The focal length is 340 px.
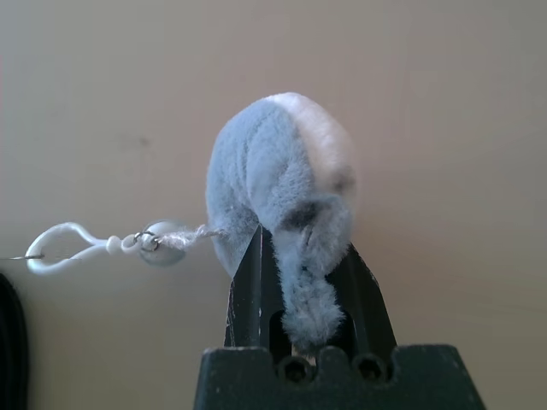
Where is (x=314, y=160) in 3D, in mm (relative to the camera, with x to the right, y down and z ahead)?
(12, -12, 88)

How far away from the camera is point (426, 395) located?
0.06 meters

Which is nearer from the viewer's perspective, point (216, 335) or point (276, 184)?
point (276, 184)

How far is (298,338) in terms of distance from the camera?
79mm

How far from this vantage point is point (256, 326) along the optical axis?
0.08 m

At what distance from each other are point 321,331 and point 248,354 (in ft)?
0.07

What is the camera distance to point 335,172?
89mm

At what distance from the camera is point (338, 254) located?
8.8cm

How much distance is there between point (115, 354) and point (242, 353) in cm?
11.4

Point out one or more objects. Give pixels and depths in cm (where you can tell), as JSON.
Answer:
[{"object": "soft grey-white wad", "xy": [282, 167], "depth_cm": 9.3}, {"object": "white hook", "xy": [55, 247]}]

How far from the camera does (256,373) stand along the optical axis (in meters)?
0.06

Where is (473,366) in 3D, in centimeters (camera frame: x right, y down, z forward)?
(9.7, 7.6, 15.7)

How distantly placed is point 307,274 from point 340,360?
2.5 cm

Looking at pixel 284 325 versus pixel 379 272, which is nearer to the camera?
pixel 284 325

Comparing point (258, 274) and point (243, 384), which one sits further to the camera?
point (258, 274)

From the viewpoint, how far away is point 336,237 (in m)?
0.09

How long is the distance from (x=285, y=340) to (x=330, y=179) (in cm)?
4.2

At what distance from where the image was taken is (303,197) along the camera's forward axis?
87 mm
